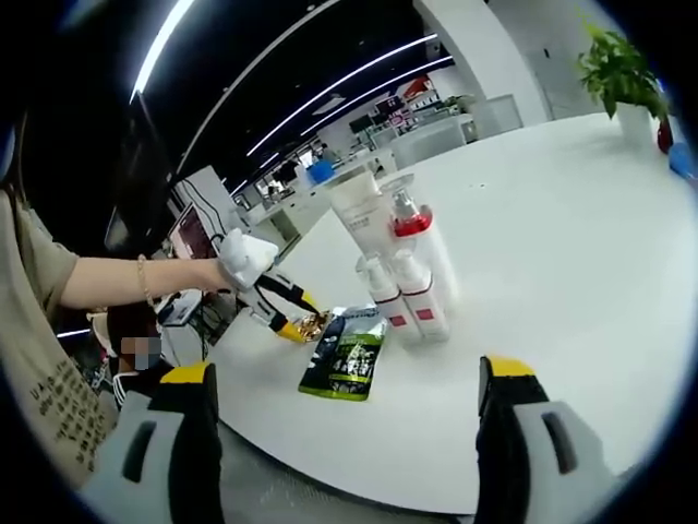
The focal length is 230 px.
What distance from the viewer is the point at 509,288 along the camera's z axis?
0.22 metres

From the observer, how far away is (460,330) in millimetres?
225

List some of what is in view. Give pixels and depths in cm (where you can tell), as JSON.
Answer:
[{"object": "white tube", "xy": [358, 207], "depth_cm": 23.0}, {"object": "gold packet", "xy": [317, 322], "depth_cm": 38.6}, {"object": "potted plant", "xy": [624, 71]}, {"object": "sachet", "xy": [347, 355], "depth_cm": 28.4}, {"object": "red-collared bottle", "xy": [417, 235], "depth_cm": 20.7}]

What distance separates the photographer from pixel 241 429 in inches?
9.82

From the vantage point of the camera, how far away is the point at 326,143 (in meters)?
5.05

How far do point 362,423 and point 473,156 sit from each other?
854mm

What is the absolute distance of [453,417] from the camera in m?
0.15

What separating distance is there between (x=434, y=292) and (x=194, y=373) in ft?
0.65

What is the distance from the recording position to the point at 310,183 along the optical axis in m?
2.92

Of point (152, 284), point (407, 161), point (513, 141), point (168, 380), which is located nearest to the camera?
point (168, 380)

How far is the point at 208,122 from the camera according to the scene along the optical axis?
2.68 m

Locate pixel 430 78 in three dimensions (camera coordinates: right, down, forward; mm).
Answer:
(1941, -4273, 3817)

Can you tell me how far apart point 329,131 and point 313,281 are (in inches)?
212.41

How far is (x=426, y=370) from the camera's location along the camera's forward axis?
0.21 metres

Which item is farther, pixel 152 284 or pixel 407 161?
pixel 407 161

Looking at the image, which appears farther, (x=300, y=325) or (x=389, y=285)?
(x=300, y=325)

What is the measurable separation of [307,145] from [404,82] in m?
2.87

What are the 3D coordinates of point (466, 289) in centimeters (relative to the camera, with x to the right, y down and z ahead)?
(15.4, 3.7, 26.7)
